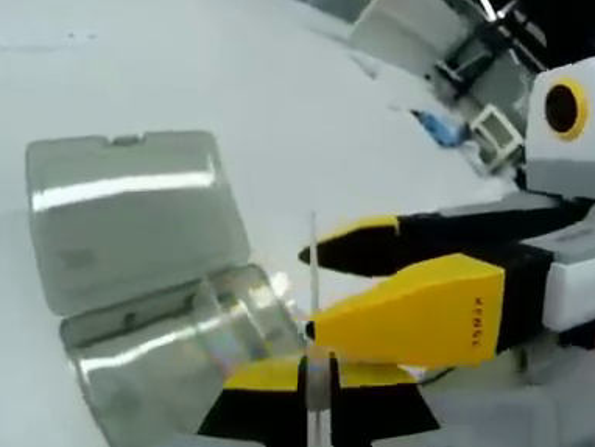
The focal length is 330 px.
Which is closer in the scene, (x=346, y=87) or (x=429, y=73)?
(x=346, y=87)

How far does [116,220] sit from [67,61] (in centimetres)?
28.5

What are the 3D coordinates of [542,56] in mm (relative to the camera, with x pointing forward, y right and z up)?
(3321, 3500, 2360)

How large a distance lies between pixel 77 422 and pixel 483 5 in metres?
5.55

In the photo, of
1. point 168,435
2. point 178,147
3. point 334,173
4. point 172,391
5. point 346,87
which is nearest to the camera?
point 168,435

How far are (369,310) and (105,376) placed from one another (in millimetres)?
208

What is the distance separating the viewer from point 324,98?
2.107 ft

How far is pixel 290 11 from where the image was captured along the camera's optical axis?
0.96 m

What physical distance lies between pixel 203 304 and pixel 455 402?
0.27 meters

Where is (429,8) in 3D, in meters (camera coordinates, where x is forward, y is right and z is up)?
(1.027, 0.511, 0.842)

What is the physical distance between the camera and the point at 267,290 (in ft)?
0.84

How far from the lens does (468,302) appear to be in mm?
70

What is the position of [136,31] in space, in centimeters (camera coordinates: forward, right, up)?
(42.9, -26.9, 30.9)

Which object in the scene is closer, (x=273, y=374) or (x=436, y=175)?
(x=273, y=374)

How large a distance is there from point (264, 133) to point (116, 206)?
0.917 feet

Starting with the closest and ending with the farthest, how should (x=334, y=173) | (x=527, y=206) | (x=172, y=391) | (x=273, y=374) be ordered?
(x=273, y=374), (x=527, y=206), (x=172, y=391), (x=334, y=173)

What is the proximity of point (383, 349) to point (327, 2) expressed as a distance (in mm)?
1568

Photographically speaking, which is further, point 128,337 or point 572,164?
point 128,337

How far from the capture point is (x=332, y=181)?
0.48m

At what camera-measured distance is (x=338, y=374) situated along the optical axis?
8.8cm

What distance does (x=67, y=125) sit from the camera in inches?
10.83

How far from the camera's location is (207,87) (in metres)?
0.44

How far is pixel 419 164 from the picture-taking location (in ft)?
2.39
